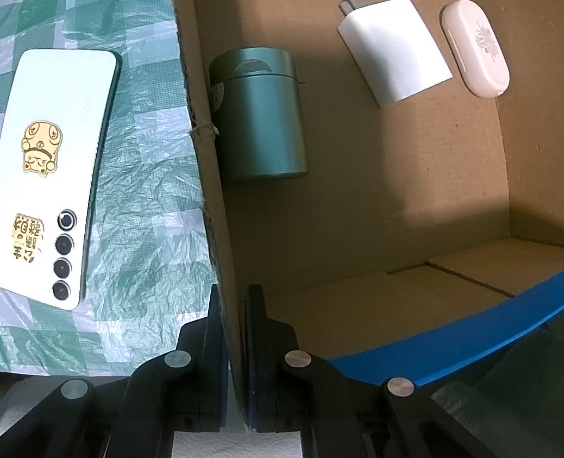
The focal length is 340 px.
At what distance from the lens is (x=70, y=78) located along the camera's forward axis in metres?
0.15

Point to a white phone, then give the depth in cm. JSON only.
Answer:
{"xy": [51, 174], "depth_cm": 15.8}

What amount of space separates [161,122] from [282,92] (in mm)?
74

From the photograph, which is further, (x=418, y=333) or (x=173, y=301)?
(x=173, y=301)

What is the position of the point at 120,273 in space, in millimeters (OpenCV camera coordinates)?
(-93, 27, 178)

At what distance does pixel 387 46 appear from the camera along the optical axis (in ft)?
0.52

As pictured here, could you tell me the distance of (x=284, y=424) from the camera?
0.229 ft

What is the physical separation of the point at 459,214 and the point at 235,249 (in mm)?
156

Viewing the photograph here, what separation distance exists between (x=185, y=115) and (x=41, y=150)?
91 mm

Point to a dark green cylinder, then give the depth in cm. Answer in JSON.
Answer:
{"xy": [262, 112], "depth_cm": 14.0}

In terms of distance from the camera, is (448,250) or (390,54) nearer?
(390,54)

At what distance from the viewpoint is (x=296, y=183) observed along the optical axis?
18.8 centimetres

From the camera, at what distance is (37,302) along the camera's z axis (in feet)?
0.56

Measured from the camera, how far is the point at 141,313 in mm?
183

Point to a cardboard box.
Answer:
(202,123)

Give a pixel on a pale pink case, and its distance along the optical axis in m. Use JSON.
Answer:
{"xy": [476, 46], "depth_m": 0.174}

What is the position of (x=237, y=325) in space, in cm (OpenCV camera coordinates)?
(-1.3, 3.0, 10.0)

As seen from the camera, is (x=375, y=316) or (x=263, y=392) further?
(x=375, y=316)

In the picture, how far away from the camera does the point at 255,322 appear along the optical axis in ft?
0.33

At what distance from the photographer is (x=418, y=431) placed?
5.9 centimetres

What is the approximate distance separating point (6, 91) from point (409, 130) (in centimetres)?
26.7
